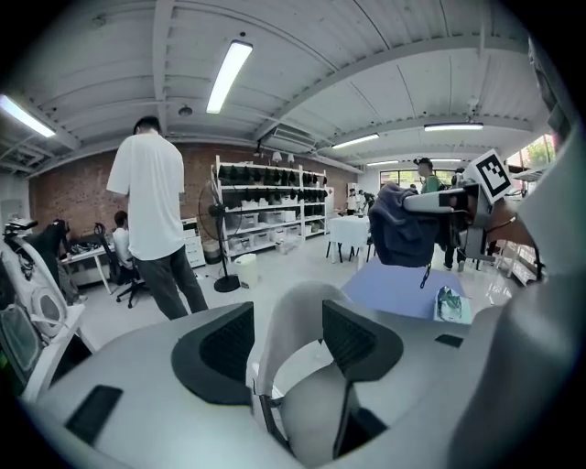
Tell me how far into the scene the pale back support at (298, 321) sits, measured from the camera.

about 0.46 metres

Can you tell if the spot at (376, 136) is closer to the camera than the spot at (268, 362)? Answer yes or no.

no

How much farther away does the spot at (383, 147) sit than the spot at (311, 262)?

about 1.08 metres

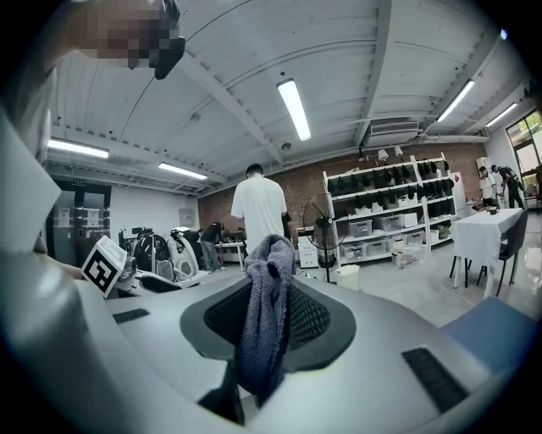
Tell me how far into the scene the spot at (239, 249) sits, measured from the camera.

about 3.18 metres

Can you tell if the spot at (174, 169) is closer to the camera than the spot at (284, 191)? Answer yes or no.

yes

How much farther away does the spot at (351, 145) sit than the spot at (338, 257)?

about 0.53 metres

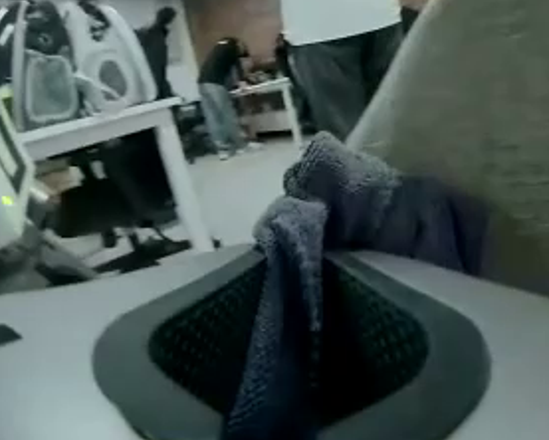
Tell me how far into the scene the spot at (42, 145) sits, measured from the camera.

about 0.69 metres

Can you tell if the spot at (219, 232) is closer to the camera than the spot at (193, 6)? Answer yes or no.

yes

